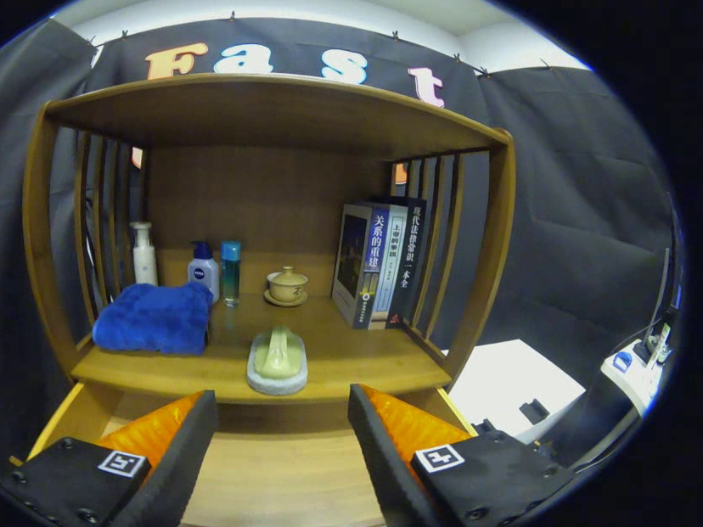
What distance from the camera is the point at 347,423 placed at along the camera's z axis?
37.3 centimetres

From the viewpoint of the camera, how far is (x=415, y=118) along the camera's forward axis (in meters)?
0.28

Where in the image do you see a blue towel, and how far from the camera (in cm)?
(154, 317), 30.4 cm

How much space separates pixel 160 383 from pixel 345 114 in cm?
45.8

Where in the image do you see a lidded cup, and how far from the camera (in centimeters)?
[286,285], 52.8 centimeters

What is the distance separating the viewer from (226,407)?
0.35m

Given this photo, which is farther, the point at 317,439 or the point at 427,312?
the point at 427,312

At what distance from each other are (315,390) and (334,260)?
377 mm

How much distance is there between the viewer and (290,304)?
54.1 centimetres

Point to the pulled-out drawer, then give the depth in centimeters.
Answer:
(276, 476), 24.0 centimeters

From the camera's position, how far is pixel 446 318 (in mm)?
1147

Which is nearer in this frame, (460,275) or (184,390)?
(184,390)

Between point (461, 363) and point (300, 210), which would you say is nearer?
point (461, 363)

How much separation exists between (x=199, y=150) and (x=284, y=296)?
0.41m

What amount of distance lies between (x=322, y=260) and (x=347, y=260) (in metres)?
0.10

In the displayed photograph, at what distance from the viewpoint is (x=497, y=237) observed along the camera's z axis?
1.041 ft

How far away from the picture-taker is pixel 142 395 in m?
0.30

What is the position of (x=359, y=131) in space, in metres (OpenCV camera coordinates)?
(0.025, -0.233, 0.378)

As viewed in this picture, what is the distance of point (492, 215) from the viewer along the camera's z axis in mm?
326

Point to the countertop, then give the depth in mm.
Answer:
[362,357], 404 mm

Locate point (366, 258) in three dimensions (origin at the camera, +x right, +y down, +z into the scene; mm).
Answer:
(26, -10, 462)
